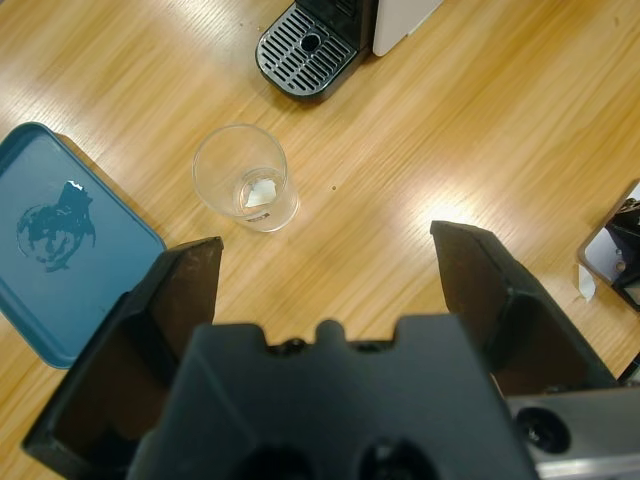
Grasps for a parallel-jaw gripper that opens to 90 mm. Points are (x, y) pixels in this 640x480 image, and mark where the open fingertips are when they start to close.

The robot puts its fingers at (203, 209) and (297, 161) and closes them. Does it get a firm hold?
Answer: Yes

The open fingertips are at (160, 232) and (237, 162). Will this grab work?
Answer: No

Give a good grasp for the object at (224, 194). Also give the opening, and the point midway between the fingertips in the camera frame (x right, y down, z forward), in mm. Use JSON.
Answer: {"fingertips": [[205, 215], [285, 142]], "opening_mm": 90, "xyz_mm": [-68, -67, 247]}

